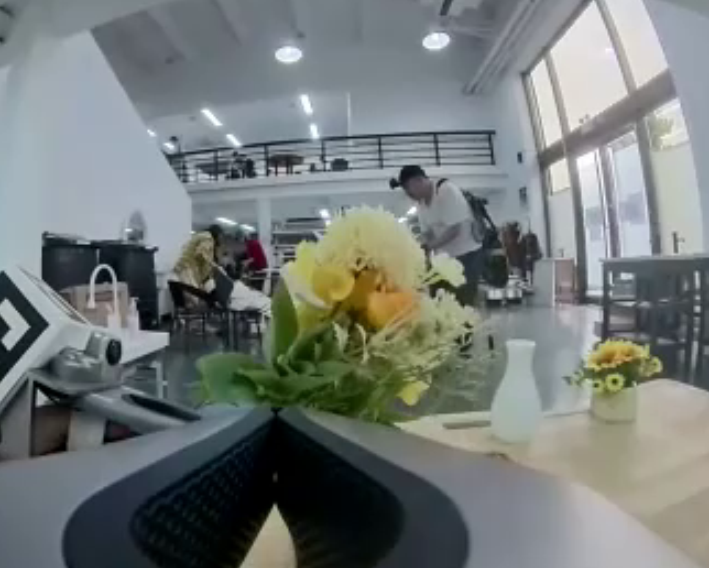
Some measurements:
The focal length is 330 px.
The spot at (42, 194) sits deeper in the scene than the vase at (518, 392), by 2 ft.
The spot at (326, 75) sits deeper in the scene than the spot at (71, 62), by 14 ft.
The spot at (190, 47) sits deeper in the scene than the spot at (29, 139), by 14 ft.
The range from the camera to the spot at (172, 84) is 20 ft.
The camera depth at the spot at (245, 69) is 20 ft.
